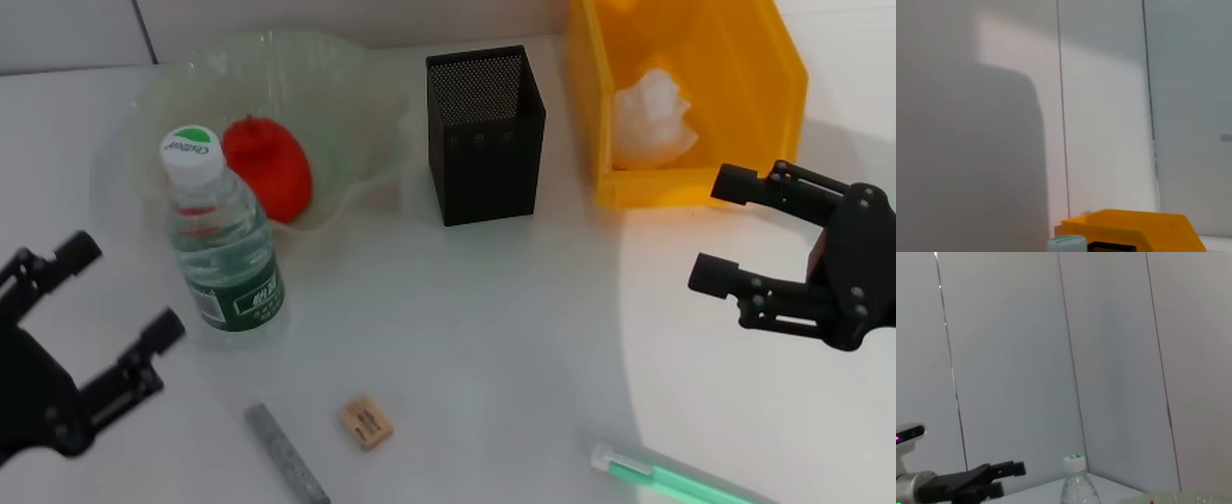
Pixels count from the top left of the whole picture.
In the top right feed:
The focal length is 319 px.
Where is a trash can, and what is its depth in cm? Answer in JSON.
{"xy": [1132, 223], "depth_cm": 66.1}
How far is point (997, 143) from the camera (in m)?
0.529
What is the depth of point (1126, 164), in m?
0.806
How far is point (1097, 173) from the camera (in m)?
0.715
